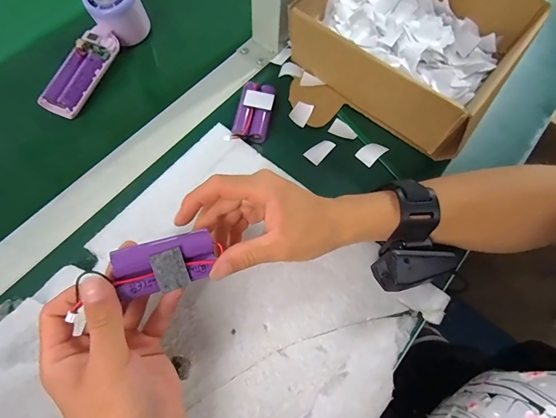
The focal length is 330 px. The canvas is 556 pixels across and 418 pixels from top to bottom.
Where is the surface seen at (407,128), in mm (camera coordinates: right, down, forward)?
(138, -86, 354)

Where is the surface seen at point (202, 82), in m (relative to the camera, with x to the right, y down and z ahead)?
(-0.088, -0.148, 0.392)

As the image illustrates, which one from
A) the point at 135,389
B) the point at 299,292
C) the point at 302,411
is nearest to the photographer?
the point at 135,389

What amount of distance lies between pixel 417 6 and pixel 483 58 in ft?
0.334

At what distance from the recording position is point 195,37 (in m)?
0.476

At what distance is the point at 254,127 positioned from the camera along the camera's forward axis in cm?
35.1

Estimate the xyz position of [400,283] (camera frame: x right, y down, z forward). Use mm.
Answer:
(97, 59, 265)

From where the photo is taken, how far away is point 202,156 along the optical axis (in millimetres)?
335

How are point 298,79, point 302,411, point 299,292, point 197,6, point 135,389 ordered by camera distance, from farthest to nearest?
point 197,6 > point 298,79 > point 299,292 > point 302,411 > point 135,389

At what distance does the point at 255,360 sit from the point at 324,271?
9.6 centimetres

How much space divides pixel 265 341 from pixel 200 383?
0.197 feet

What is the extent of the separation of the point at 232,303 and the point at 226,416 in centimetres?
8.5

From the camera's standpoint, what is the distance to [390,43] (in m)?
0.378

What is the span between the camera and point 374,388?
267mm

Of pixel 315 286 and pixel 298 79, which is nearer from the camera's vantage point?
pixel 315 286

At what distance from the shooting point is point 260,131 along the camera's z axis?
0.350 metres

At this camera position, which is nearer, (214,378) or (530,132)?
(214,378)

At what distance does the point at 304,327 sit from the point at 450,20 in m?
0.402

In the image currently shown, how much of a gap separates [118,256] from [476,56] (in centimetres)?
44.4

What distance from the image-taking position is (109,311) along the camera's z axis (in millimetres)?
205

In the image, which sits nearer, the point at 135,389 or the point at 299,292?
the point at 135,389

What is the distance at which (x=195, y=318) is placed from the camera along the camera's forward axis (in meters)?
0.285

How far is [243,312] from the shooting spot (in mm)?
289
